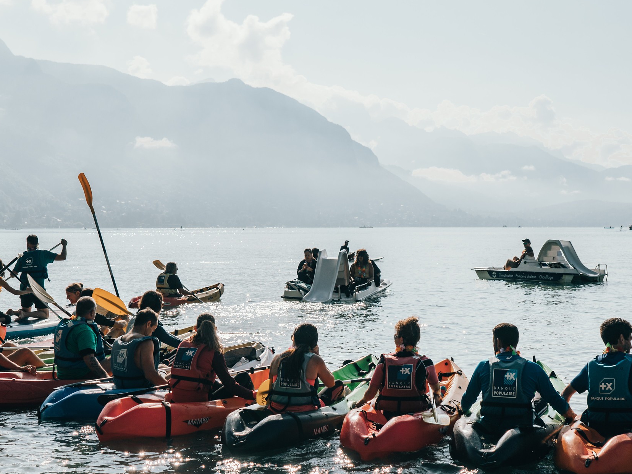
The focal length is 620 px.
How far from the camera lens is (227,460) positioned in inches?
339

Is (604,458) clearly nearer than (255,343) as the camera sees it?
Yes

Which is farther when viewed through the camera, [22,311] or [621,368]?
[22,311]

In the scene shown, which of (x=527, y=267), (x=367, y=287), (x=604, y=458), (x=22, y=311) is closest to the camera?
(x=604, y=458)

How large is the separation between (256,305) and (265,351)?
50.3 feet

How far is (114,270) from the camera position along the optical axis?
58.9 metres

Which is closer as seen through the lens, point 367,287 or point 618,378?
point 618,378

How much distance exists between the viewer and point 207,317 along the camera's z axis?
9.41 metres

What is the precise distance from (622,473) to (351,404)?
4172 millimetres

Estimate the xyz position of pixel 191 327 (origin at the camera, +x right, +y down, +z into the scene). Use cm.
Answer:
(-286, 208, 1410)

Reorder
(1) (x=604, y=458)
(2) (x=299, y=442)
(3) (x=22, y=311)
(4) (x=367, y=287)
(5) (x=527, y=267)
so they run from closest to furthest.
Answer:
(1) (x=604, y=458) → (2) (x=299, y=442) → (3) (x=22, y=311) → (4) (x=367, y=287) → (5) (x=527, y=267)

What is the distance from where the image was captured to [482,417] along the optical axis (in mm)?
8466

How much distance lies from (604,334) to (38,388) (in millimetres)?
9592

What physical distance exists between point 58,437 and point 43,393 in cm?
207

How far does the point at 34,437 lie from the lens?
958 centimetres

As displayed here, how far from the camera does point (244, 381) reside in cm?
1078

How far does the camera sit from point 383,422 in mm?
8947

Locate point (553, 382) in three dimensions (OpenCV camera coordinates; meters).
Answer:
(4.20, 2.58, 10.93)

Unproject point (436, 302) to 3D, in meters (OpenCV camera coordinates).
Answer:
(6.20, 3.38, 31.74)

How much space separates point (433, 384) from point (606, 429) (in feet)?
7.52

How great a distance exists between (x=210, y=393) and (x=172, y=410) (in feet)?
2.82

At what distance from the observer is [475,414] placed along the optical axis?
8.73 meters

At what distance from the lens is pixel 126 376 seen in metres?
10.3
